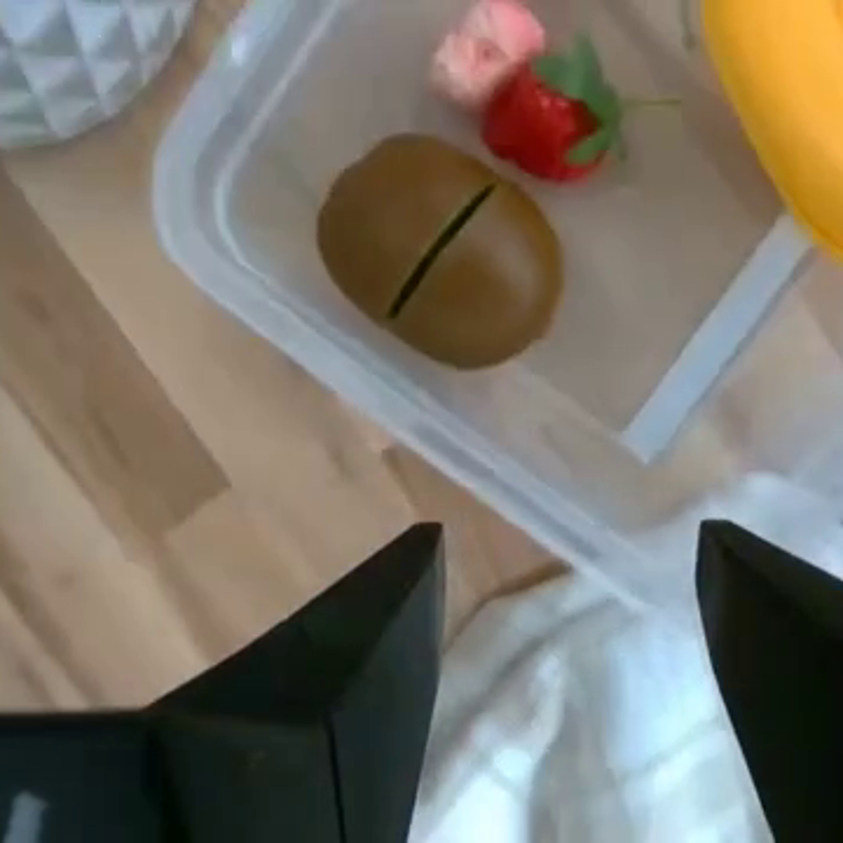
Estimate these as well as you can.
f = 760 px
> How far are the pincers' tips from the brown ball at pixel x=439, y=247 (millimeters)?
My estimate: 102 mm.
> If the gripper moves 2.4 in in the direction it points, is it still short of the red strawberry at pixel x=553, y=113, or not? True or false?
true
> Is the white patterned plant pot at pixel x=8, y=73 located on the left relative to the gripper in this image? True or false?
true
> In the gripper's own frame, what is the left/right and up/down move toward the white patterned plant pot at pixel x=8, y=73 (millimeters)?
The gripper should go 133 mm to the left and 71 mm up.
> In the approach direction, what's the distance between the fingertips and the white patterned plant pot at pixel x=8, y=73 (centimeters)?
Still 10.6 cm.
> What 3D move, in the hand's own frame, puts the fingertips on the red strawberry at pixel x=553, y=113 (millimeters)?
Using the gripper's own axes, the move from the fingertips to the red strawberry at pixel x=553, y=113 is 1 mm to the right, 62 mm up and 114 mm forward.
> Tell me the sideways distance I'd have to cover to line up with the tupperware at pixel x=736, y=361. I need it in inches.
Looks like 2.3 in to the right.
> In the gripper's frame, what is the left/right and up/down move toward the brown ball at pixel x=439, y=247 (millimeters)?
The in-plane displacement from the gripper axis to the brown ball at pixel x=439, y=247 amounts to 28 mm to the left and 31 mm up.
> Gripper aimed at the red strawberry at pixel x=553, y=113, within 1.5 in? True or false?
false
